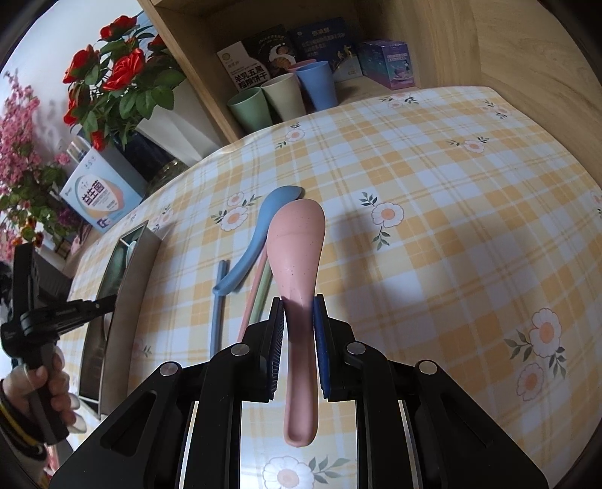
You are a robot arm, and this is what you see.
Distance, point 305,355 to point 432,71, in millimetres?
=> roughly 511 millimetres
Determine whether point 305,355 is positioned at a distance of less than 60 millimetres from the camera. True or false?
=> false
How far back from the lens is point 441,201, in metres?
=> roughly 0.184 metres
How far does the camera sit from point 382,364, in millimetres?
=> roughly 68 millimetres
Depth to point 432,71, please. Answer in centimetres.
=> roughly 29.2 centimetres
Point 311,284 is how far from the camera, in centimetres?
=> roughly 12.4 centimetres
